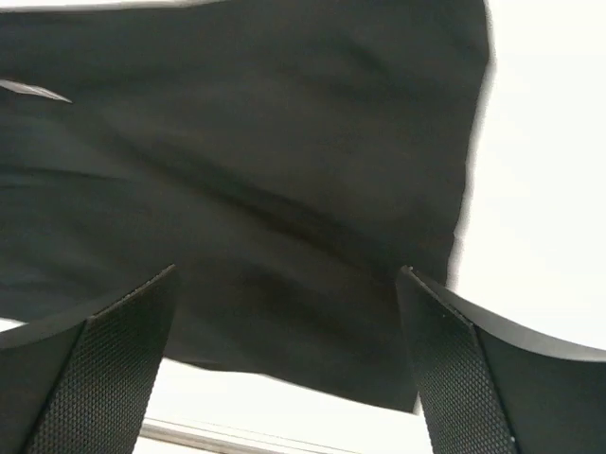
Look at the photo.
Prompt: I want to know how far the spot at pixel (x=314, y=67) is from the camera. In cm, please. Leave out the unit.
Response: 19.4

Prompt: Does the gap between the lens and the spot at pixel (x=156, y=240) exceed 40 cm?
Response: no

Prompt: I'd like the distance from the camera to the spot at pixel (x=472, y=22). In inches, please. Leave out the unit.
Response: 6.9

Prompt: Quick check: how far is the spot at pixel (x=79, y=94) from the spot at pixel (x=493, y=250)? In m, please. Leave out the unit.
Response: 0.264

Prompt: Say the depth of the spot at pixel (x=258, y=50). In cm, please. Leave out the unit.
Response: 19.4

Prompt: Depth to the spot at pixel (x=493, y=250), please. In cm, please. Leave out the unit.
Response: 22.1

